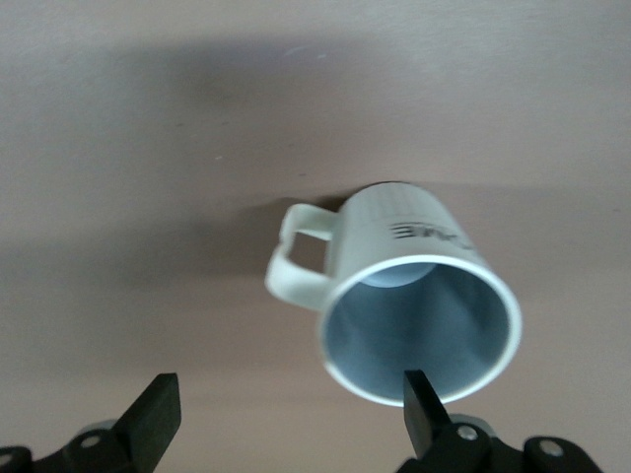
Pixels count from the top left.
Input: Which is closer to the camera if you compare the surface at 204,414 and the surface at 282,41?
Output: surface at 282,41
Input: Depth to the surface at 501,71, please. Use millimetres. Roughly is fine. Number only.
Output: 201
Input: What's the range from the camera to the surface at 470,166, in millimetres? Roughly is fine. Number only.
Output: 225
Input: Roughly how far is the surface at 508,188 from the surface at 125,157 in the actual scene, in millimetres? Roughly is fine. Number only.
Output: 234
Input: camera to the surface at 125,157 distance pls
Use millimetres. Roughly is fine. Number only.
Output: 232
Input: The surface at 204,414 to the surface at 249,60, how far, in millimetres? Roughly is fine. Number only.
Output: 293
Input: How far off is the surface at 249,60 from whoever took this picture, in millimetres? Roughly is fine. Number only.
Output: 205
